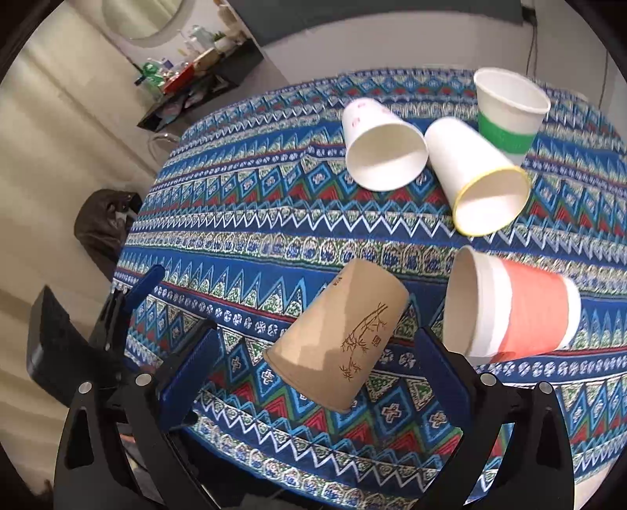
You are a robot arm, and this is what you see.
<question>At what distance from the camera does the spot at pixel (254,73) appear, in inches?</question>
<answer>~35.3 in</answer>
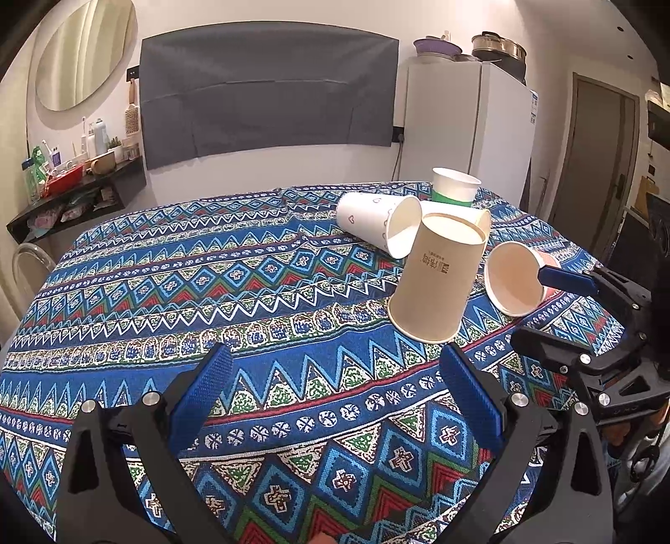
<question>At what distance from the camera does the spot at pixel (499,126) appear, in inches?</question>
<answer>~29.3 in</answer>
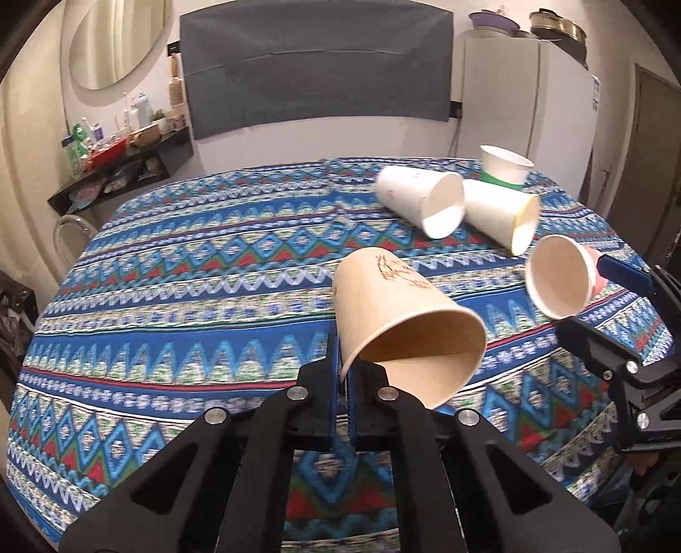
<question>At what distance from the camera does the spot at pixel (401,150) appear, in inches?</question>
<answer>~43.3 in</answer>
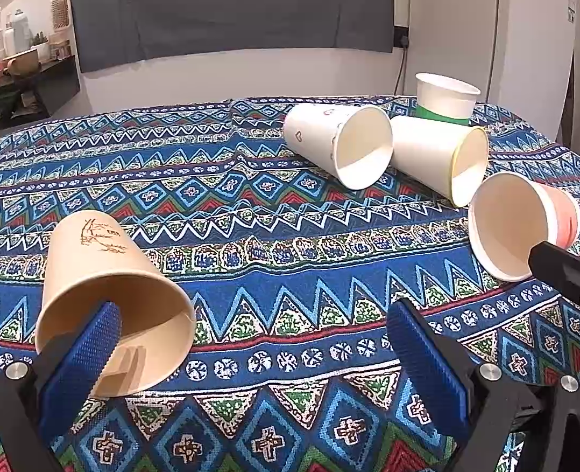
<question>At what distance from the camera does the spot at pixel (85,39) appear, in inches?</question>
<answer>~31.3 in</answer>
